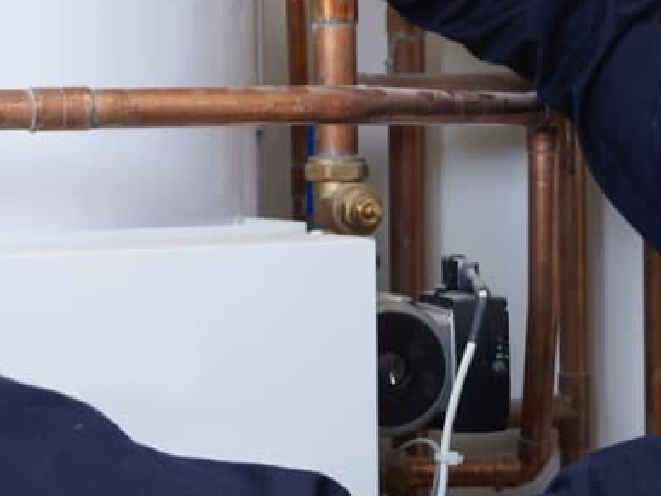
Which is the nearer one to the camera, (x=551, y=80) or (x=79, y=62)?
(x=79, y=62)

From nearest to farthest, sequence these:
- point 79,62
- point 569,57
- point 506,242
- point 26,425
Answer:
point 26,425 < point 79,62 < point 569,57 < point 506,242

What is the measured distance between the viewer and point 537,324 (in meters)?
1.39

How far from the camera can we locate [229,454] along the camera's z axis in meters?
0.96

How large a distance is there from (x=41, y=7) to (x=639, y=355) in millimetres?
688

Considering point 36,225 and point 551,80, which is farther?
point 551,80

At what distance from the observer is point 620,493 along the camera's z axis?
0.81 m

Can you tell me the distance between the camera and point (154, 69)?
1032 millimetres

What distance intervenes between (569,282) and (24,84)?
602 mm

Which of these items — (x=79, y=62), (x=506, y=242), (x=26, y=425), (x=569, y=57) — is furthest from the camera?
(x=506, y=242)

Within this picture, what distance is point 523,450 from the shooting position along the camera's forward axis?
1.40 m

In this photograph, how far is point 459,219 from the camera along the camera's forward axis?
153 centimetres

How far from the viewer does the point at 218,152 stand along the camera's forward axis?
1.10m

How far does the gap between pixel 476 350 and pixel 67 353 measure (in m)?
0.45

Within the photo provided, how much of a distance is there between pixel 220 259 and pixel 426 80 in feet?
1.60

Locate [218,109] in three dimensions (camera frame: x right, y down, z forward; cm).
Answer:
(-6, -7, 100)

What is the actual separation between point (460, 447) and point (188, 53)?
52 centimetres

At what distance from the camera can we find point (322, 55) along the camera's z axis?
3.75ft

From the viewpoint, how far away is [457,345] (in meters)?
1.27

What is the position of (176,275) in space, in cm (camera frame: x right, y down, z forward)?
(-7, 1, 93)

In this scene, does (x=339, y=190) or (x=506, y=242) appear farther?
(x=506, y=242)

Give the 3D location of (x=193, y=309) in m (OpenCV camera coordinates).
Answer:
(-0.07, 0.03, 0.93)

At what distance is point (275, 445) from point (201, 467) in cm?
15
